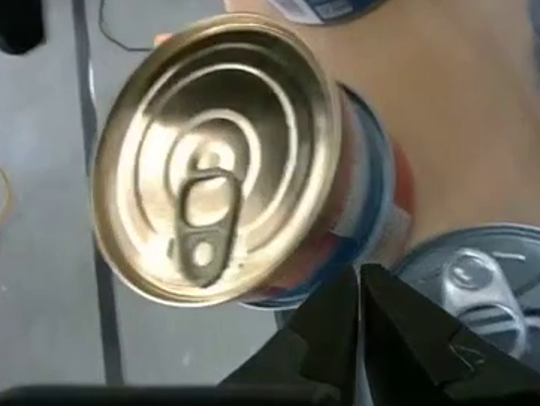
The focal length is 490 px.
Find out if the gold-topped tin seen at (223,161) is farther than 13 inches from the camera
Answer:
Nope.
What's the depth of the point at (392,361) in this frame?
Answer:
2.9 inches.
The point at (392,361) from the gold-topped tin seen at (223,161), distance?
Answer:
2.9 inches.
